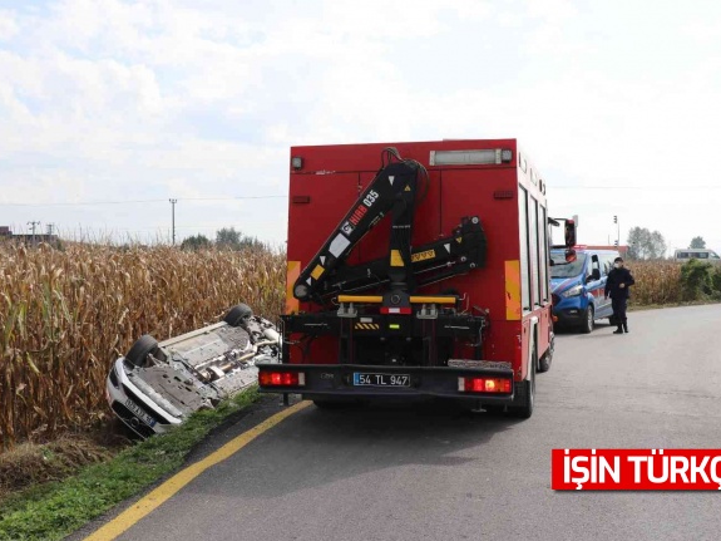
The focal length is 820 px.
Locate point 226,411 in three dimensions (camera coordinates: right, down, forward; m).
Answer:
(-1.33, 1.40, 8.20)

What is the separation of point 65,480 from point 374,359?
9.43 feet

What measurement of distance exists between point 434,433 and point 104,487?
305 cm

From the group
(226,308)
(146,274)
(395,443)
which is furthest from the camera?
(226,308)

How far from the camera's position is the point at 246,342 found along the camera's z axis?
10.8 meters

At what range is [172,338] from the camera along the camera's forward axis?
34.6 ft

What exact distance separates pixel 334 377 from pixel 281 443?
72cm

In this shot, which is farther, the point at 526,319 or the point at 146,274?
the point at 146,274

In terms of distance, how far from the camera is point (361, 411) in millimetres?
8516

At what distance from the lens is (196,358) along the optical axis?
386 inches

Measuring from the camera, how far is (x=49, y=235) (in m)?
10.7

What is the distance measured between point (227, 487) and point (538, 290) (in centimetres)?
491

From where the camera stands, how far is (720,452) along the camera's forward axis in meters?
6.67

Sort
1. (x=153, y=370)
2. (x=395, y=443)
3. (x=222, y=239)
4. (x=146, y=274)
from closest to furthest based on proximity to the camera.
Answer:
(x=395, y=443), (x=153, y=370), (x=146, y=274), (x=222, y=239)

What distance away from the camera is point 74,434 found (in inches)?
325

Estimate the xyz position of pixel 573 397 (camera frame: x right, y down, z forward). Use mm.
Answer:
(2427, 1441, 9396)

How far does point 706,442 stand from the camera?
7015 mm

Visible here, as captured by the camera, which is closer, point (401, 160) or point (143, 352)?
point (401, 160)

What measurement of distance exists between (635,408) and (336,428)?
128 inches

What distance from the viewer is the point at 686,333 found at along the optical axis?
17703 millimetres

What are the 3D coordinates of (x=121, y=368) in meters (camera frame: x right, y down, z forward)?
(-2.42, 0.99, 8.31)

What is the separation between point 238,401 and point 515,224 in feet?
11.5
